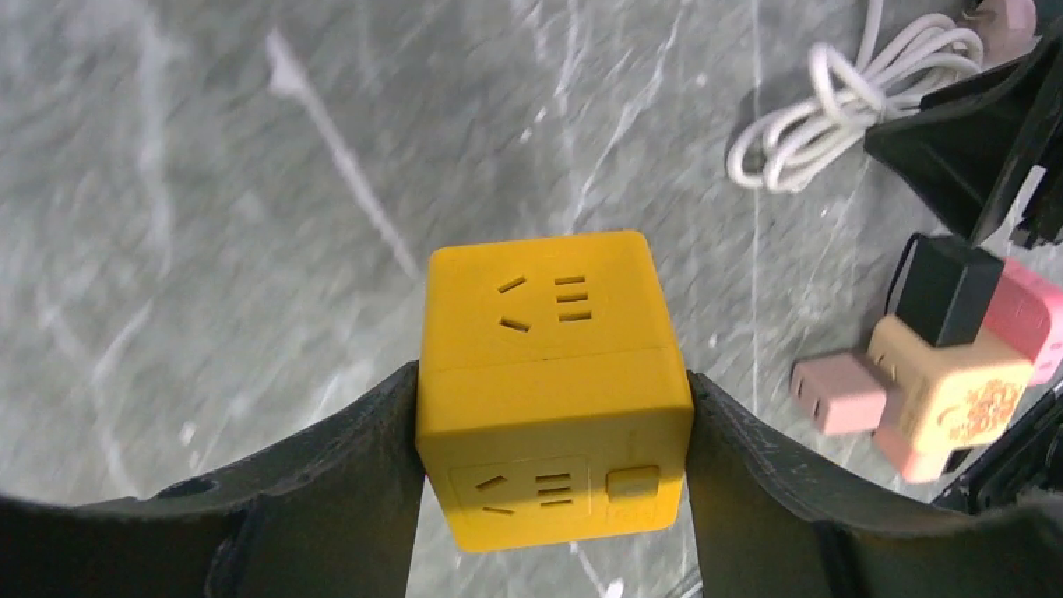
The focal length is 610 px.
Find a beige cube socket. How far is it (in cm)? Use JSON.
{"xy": [961, 382], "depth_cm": 29.7}
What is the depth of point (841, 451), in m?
0.38
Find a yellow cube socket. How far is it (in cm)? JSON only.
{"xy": [553, 397], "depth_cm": 12.6}
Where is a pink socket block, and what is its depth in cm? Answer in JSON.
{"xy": [842, 393], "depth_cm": 31.8}
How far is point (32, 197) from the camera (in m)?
0.19
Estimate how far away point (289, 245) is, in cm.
22.4
